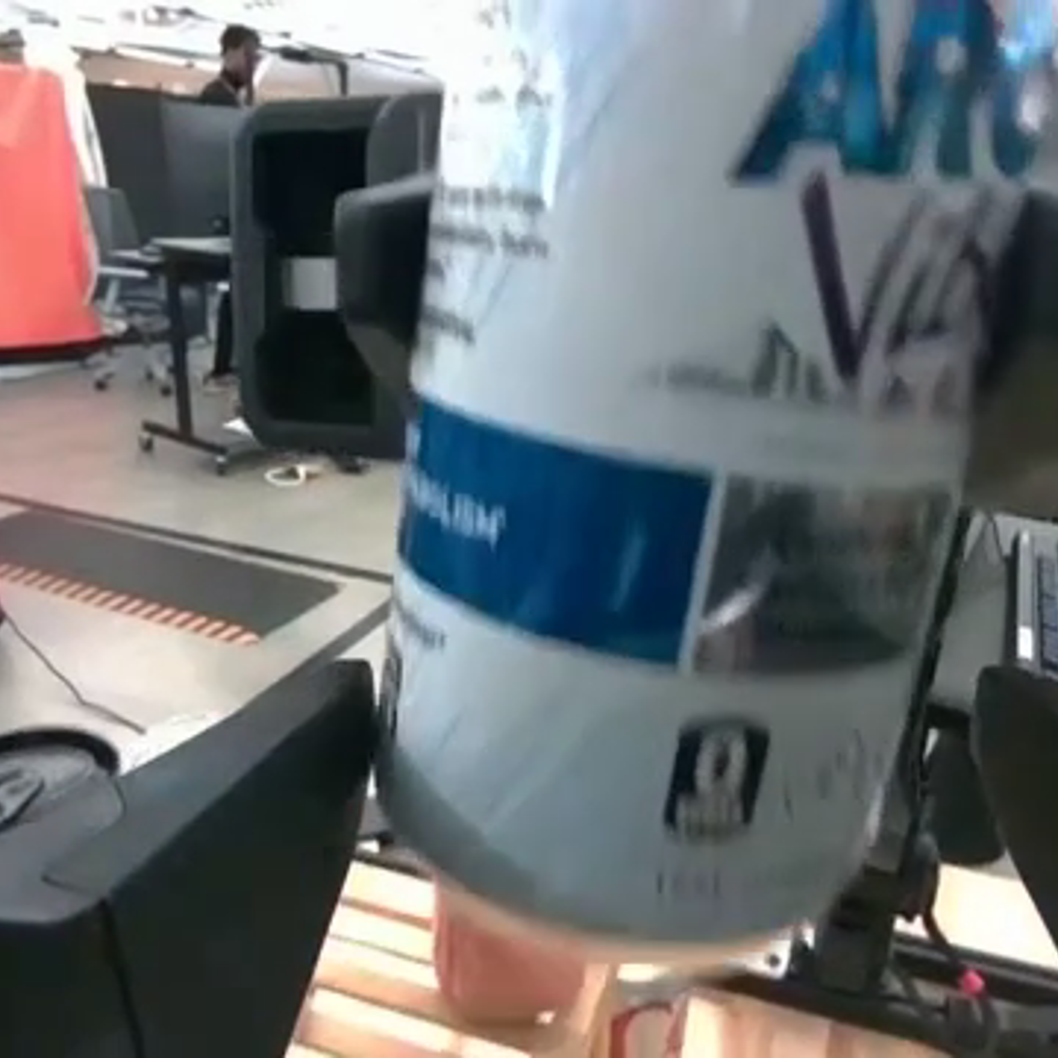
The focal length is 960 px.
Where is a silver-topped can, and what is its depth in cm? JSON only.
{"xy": [736, 166], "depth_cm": 7.5}
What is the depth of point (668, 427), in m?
0.079
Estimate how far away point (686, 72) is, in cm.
7.4
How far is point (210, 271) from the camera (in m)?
3.882
